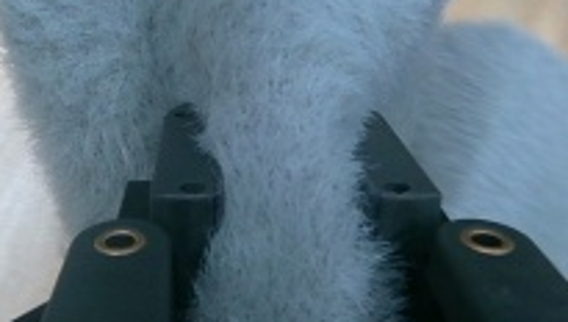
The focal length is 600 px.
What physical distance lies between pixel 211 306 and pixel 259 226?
0.044 ft

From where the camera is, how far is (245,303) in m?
0.08

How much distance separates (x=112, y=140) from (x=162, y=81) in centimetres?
1.5

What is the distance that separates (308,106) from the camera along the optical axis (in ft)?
0.32

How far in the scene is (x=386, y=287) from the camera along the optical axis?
0.09m

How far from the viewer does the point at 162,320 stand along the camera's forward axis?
2.45 inches

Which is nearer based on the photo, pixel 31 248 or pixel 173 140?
pixel 173 140

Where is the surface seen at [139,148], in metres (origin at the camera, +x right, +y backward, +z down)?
(-0.028, -0.114, -0.002)

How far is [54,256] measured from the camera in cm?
18.5

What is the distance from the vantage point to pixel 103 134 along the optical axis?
0.11 meters

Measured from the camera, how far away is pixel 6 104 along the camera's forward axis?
0.665ft

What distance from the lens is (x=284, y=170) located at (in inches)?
3.57

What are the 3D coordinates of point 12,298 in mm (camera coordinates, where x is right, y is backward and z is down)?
(-84, -178, 42)

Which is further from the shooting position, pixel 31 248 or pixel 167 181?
pixel 31 248

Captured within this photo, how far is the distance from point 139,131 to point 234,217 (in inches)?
1.41

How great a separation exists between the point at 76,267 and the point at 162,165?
24 mm

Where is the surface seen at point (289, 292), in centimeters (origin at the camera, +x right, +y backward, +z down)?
(0.1, -8.3, 1.8)

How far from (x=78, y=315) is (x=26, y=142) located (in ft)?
0.50

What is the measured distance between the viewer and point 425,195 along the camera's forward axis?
0.09m

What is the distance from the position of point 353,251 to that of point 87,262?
0.04 metres
